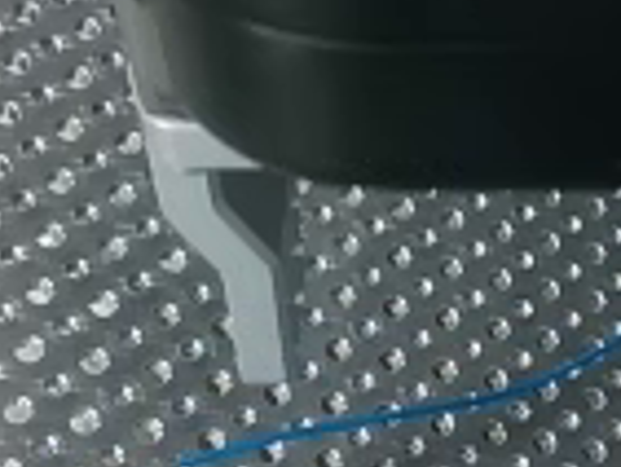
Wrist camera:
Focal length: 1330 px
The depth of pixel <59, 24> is 48 cm.
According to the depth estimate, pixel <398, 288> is 47 cm from the camera.
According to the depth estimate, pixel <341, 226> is 48 cm from the camera.
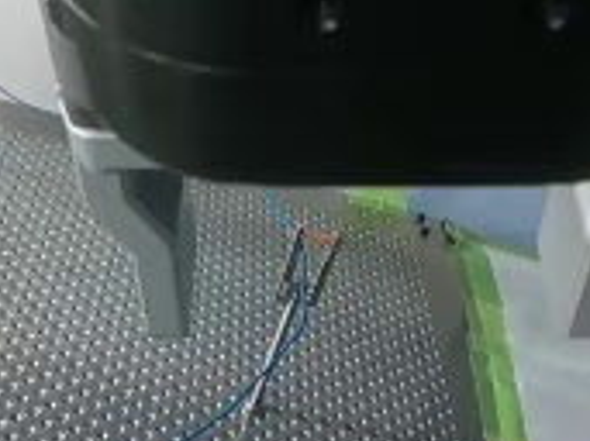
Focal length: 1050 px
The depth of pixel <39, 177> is 99 cm.
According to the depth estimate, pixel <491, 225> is 128 cm from the camera.
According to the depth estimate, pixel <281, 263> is 100 cm from the camera.
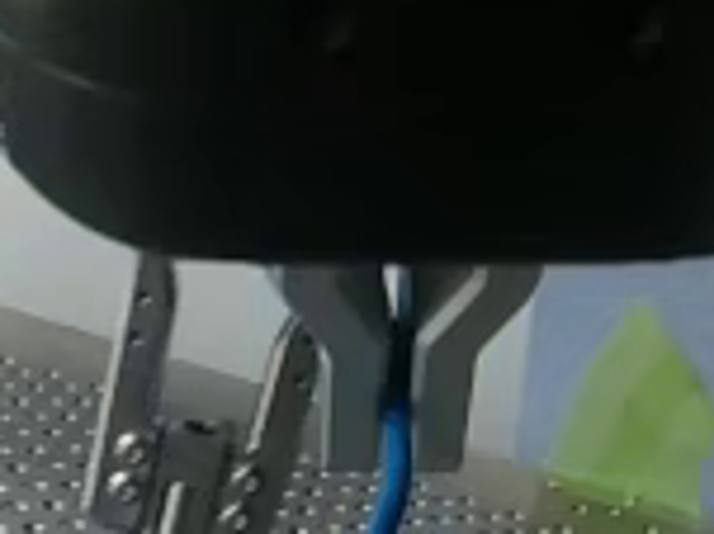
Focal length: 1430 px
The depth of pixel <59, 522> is 46 cm.
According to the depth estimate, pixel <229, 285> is 111 cm from the camera.
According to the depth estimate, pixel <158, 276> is 22 cm from the camera.
